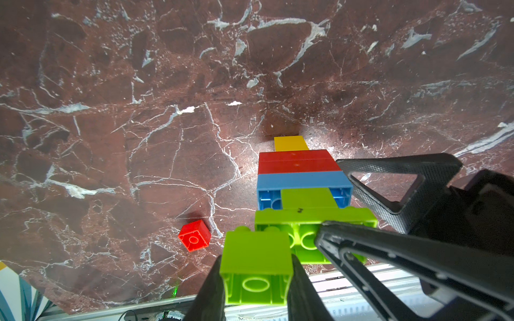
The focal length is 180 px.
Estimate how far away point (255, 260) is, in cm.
8.0
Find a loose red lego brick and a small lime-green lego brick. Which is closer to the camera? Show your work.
Loose red lego brick: at (193, 239), depth: about 25.6 cm
Small lime-green lego brick: at (255, 266), depth: about 7.8 cm
Comparison: 7.8 < 25.6
Answer: small lime-green lego brick
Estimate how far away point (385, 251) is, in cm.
8.0
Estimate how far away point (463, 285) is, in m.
0.07
